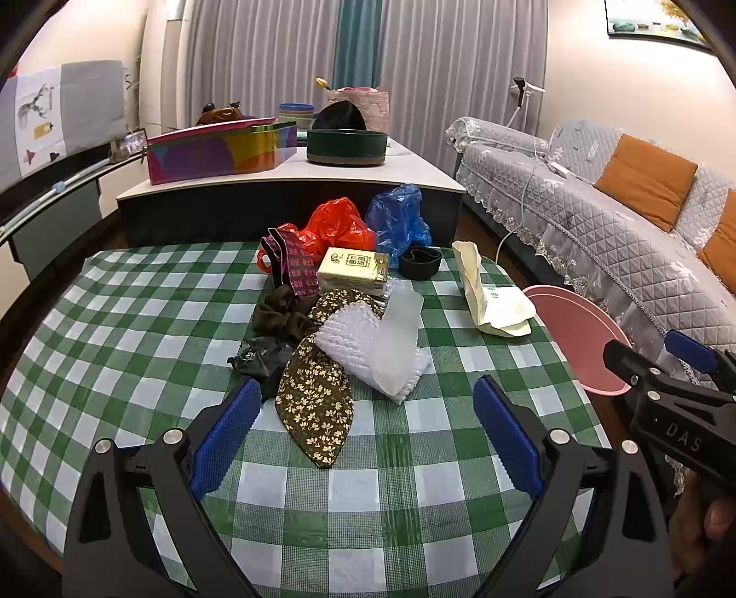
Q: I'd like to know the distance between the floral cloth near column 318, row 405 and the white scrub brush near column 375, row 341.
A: 6.6 cm
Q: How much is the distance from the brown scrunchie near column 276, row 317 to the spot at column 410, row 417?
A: 14.4 cm
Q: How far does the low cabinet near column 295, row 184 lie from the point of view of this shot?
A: 35.7 cm
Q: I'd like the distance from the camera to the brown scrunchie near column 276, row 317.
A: 24.7 cm
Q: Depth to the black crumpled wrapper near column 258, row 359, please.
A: 20.2 cm
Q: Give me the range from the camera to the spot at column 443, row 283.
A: 35.4 cm
